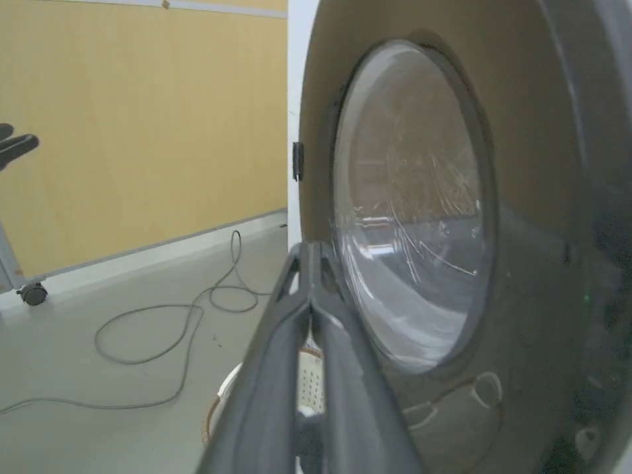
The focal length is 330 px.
farther object (pixel 27,322 | pixel 129,275) = pixel 129,275
farther object (pixel 105,208 | pixel 79,336) = pixel 105,208
farther object (pixel 59,112 | pixel 130,230) = pixel 130,230
estimated 3D distance, pixel 59,112 to pixel 130,230 (mm) = 397
estimated depth of pixel 169,24 (mm) = 894
distance from pixel 79,336 to pixel 129,275 (mm) = 286
